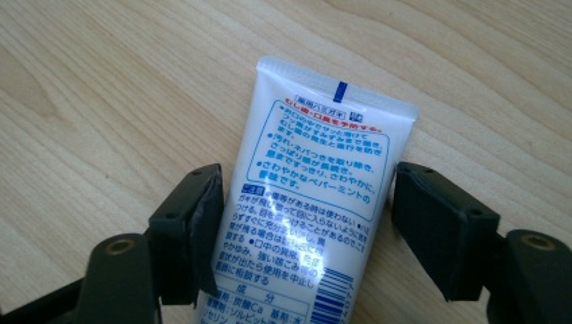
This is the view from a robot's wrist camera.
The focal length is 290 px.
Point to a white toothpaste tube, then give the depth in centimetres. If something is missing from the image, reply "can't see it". (x=324, y=127), 8.6 cm
